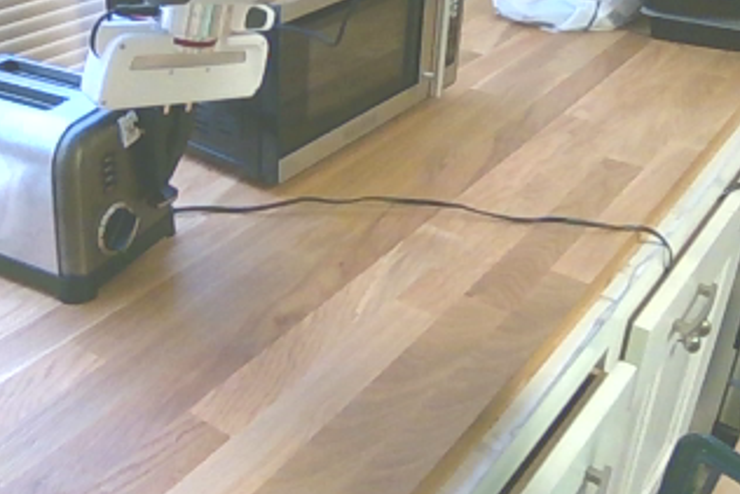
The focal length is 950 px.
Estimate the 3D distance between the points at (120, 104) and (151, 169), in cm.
11.0
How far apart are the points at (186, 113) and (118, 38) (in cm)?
12.9
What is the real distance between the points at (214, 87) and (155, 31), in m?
0.10
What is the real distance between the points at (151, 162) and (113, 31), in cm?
16.5
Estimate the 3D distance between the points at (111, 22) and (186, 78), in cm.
10.1
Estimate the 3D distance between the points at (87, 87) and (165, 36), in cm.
8.6
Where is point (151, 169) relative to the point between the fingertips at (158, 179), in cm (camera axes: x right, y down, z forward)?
-0.6, -1.0, -0.9
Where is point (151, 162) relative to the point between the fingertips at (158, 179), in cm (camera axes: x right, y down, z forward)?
-0.6, -1.7, -1.3
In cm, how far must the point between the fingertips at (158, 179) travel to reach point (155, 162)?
2.7
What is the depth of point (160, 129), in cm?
94.3
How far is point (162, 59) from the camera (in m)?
0.90
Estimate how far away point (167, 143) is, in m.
0.96
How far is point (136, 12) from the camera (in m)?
0.87
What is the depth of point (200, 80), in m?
0.94
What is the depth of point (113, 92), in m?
0.88
